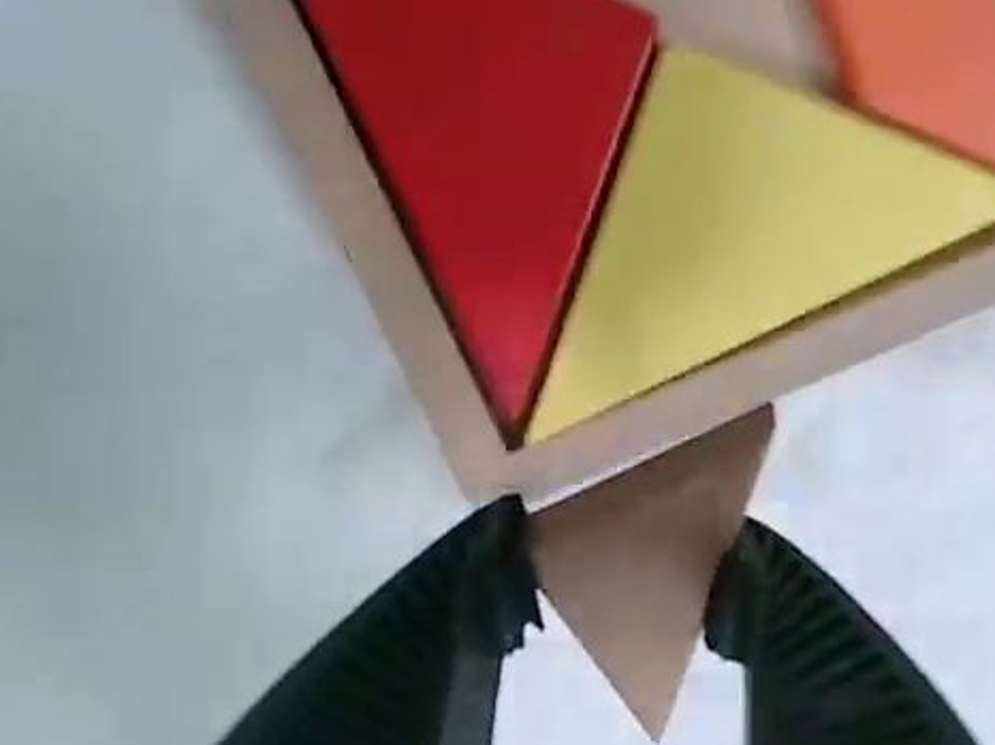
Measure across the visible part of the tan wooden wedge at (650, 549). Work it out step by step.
Physical span ≈ 2.5 cm
Endpoints: (544, 510), (714, 573)
Span in the image = √((714 − 544)² + (573 − 510)²) = 181 px
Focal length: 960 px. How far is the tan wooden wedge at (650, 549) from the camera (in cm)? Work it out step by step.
Distance from the camera = focal length × physical span ÷ span in the image = 960 × 2.5 ÷ 181 = 13.3 cm
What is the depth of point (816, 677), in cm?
9.7
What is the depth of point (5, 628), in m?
0.173
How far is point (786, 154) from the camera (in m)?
0.155
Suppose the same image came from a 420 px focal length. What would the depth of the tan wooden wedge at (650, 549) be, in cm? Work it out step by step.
Distance from the camera = focal length × physical span ÷ span in the image = 420 × 2.5 ÷ 181 = 5.8 cm
